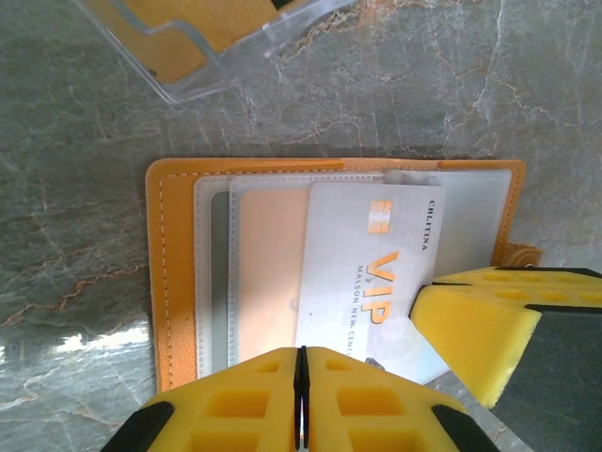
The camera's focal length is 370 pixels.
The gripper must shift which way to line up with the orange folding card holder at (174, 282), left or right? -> left
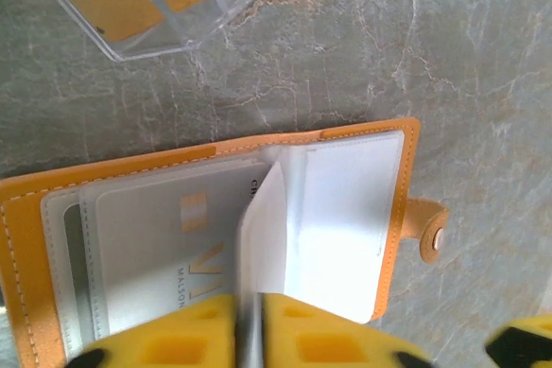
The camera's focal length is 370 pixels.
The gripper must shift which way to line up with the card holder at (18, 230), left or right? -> left
